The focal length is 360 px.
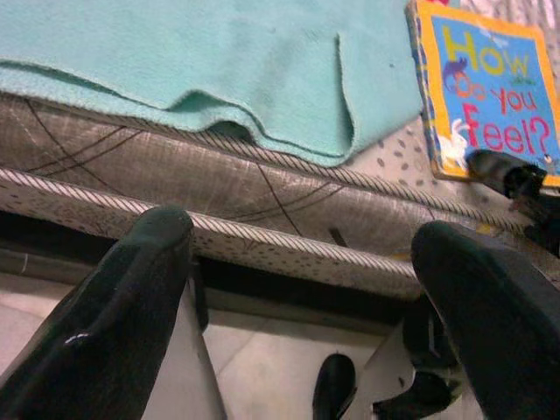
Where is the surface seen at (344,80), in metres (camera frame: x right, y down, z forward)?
(0.048, -0.102, 0.276)

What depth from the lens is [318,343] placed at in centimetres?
66.3

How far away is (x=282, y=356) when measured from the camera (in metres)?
0.636

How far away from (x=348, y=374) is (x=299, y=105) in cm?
53.6

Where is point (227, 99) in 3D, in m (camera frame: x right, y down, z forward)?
(-0.036, -0.070, 0.225)

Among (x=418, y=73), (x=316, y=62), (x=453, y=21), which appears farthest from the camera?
(x=453, y=21)

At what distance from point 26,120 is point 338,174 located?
0.201 meters

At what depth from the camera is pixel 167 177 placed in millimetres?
243

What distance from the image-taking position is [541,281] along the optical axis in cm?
6.7

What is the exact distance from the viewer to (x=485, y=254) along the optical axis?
75 mm

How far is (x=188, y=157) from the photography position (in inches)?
9.22

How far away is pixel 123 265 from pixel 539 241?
0.316 metres

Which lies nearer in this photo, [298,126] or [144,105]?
[144,105]

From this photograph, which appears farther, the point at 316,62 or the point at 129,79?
the point at 316,62

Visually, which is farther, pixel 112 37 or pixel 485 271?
pixel 112 37

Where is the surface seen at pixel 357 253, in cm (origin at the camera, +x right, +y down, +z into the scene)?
(6.3, 3.7, 30.2)

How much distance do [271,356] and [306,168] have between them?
1.589 feet

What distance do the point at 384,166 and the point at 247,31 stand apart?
0.482ft

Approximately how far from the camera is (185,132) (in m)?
0.225

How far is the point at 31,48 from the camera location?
0.678 ft

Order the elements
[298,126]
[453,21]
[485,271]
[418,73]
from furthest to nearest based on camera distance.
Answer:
1. [453,21]
2. [418,73]
3. [298,126]
4. [485,271]

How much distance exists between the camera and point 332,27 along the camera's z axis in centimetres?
29.7

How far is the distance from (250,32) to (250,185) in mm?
117
